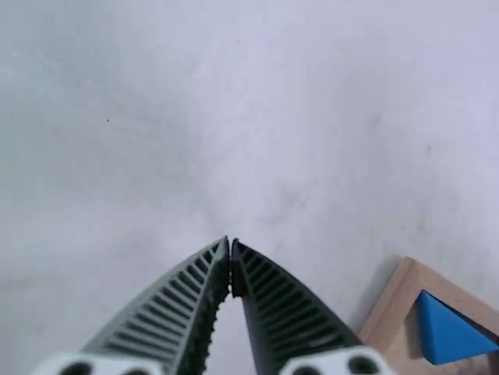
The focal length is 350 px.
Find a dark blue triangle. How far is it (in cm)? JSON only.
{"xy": [449, 339], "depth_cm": 15.3}
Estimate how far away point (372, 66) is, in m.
0.161
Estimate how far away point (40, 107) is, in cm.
14.5
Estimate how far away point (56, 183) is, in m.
0.145
